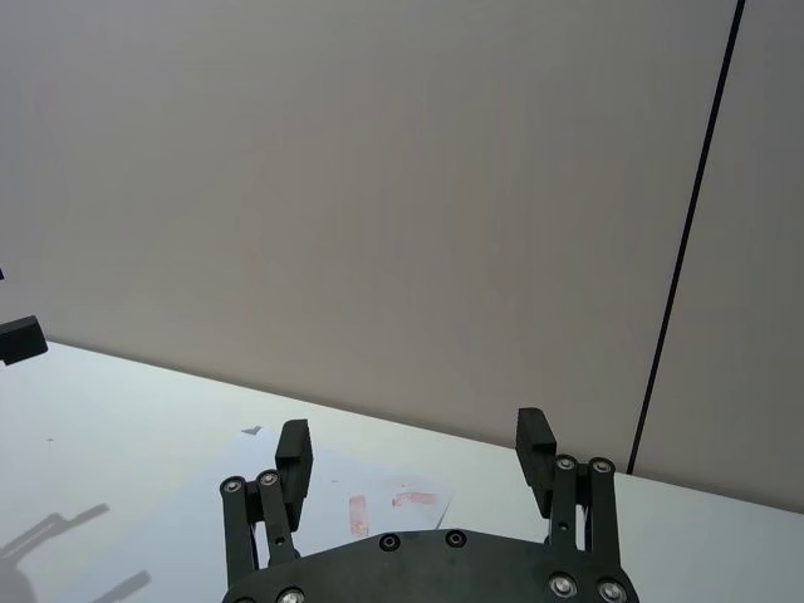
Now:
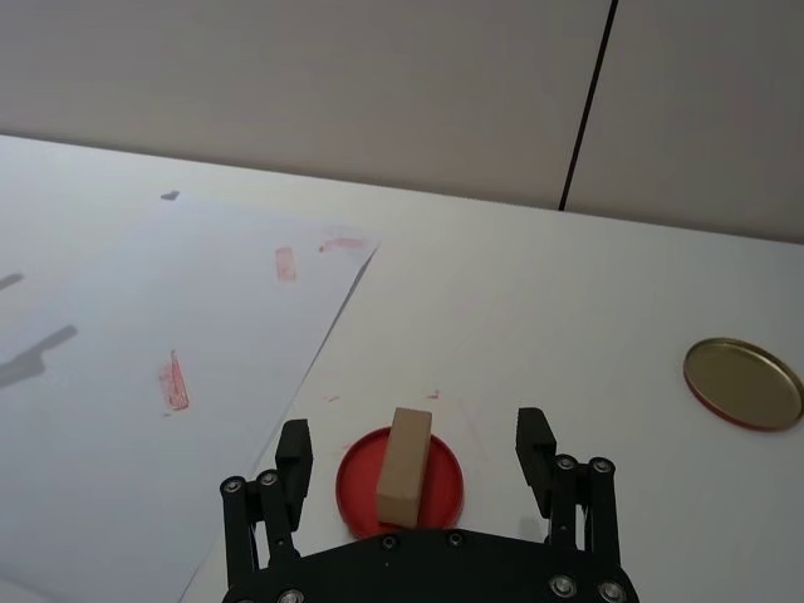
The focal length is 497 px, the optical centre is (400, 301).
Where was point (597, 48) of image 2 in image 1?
[657, 337]
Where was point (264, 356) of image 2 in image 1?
out of view
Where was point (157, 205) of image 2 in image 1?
[235, 438]
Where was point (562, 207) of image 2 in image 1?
[630, 469]
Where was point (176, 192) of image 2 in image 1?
[258, 428]
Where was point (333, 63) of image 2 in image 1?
[416, 328]
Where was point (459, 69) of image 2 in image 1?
[530, 343]
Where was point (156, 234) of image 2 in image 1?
[236, 470]
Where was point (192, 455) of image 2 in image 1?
out of view
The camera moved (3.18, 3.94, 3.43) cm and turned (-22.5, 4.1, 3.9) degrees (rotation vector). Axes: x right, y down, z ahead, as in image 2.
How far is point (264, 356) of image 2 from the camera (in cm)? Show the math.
Same point in image 1: out of view, so can't triangulate
Estimated depth ≈ 31.8 cm
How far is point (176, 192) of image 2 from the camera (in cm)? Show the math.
Same point in image 1: (258, 428)
Lens distortion: small
Without the rotation = (258, 428) rotated by (22.5, -4.1, -3.9) degrees = (225, 241)
Parallax in x = 225 − 176 = 49 px
Pixels from centre = 225 − 400 = -175 px
Depth = (focal length × move right − pixels from centre × move ahead) ÷ parallax = (497 × 3.18 − (-175) × 3.43) ÷ 49 = (1580.46 − (-600.25)) ÷ 49 = 2180.71 ÷ 49 = 44.5 cm
